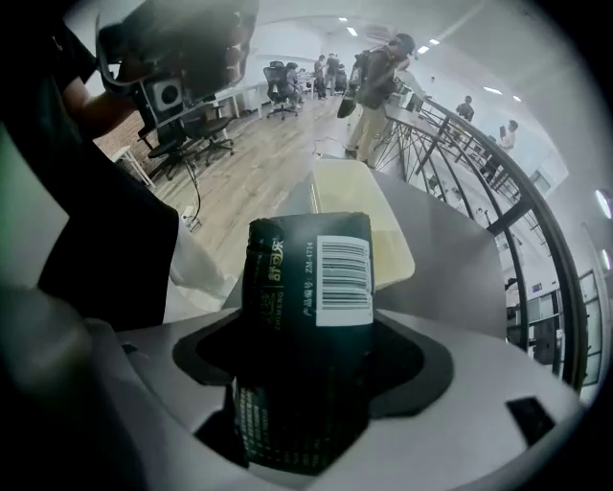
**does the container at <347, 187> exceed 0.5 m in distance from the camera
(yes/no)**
No

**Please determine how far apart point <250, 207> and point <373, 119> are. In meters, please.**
Approximately 1.68 m

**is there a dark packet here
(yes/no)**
Yes

